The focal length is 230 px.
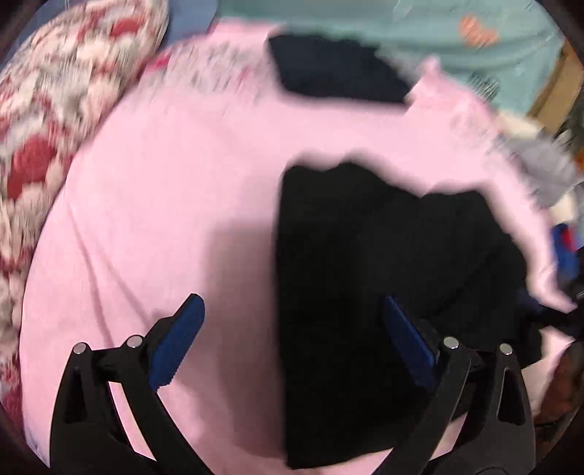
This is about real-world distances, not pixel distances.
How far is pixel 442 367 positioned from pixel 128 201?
9.36 inches

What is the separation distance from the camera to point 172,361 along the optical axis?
0.237 feet

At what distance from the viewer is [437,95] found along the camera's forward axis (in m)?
0.32

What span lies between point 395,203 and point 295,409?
0.15 m

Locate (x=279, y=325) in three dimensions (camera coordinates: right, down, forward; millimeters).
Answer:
(-7, 54, 125)

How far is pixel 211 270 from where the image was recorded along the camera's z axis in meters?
0.15

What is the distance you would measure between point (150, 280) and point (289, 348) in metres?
0.11

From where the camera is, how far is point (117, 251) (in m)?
0.14

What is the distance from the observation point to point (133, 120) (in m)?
0.21

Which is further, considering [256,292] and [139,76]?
[139,76]

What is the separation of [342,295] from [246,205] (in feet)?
0.33

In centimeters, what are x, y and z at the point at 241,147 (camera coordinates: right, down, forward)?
(-4.8, -8.3, 20.4)

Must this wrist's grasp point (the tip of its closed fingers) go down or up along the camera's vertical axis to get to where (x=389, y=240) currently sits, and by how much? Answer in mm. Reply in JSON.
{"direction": "up", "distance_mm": 30}

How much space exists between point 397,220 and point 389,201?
0.61 inches

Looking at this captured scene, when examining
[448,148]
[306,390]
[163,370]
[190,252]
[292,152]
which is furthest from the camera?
[448,148]

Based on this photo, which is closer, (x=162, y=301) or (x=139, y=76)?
(x=162, y=301)

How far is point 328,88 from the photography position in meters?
0.24

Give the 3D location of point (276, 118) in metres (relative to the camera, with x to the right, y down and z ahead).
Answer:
(-0.017, -0.127, 0.228)

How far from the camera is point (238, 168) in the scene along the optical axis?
7.57 inches

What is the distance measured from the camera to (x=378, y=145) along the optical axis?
23.3cm

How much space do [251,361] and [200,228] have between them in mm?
103

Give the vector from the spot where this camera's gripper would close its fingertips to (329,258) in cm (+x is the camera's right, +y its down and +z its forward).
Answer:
(2.3, -2.0, 0.4)

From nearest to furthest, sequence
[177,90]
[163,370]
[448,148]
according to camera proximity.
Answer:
1. [163,370]
2. [177,90]
3. [448,148]

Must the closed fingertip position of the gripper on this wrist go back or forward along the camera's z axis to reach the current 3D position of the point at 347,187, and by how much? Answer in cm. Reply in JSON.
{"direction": "forward", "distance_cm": 2.3}

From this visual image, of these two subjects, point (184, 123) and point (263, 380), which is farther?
point (184, 123)

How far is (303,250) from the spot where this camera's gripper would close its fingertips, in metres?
0.03

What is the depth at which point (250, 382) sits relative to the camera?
0.12 metres
